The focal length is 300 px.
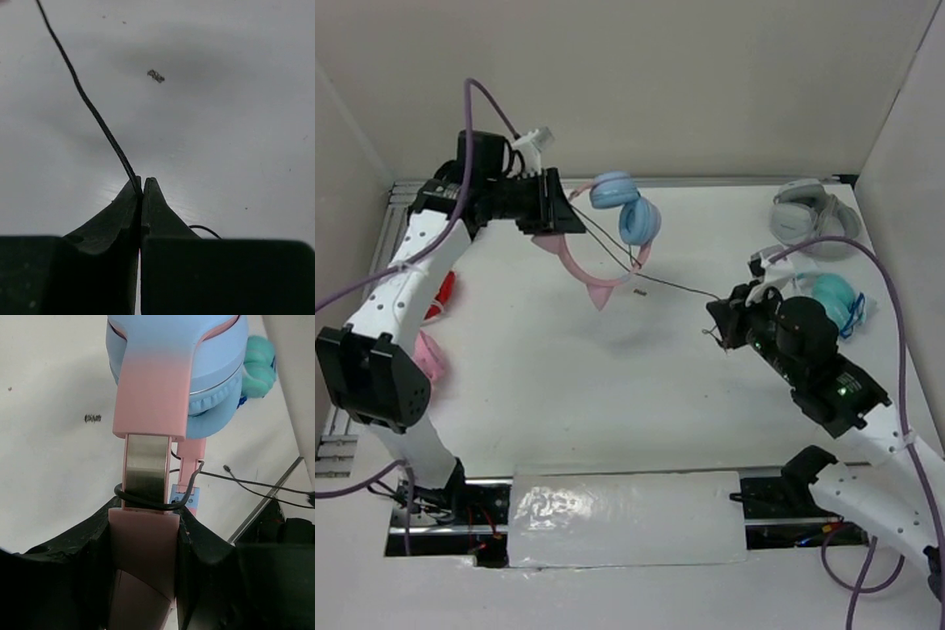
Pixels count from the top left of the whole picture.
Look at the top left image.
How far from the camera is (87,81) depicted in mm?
442

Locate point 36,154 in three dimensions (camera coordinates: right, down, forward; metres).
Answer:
(-0.169, -0.005, 0.421)

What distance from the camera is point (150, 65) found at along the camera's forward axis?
1.395ft

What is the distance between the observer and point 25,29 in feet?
1.671

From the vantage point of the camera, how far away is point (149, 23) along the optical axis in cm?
45.1

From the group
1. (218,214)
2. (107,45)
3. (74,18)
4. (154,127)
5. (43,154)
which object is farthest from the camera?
(74,18)

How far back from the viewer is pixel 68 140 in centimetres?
41.6

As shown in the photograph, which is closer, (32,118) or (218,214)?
(218,214)

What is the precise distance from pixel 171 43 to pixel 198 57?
0.049m

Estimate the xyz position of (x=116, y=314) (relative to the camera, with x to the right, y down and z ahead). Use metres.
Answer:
(-0.010, 0.036, 0.071)

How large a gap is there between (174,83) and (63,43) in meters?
0.207

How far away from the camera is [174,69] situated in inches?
16.30

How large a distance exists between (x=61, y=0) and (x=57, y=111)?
22.2 cm

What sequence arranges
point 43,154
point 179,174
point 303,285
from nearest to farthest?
point 303,285 → point 179,174 → point 43,154

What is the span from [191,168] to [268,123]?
0.105 meters

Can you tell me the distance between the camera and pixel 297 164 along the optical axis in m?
0.337

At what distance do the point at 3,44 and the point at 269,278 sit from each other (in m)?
0.591

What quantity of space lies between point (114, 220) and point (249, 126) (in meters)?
0.304

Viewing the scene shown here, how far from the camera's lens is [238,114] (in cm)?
37.2

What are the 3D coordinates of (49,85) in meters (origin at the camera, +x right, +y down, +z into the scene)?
(-0.166, -0.109, 0.455)

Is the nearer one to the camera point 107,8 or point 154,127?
point 154,127

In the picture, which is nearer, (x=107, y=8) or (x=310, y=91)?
(x=310, y=91)

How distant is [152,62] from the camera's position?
42.6 cm
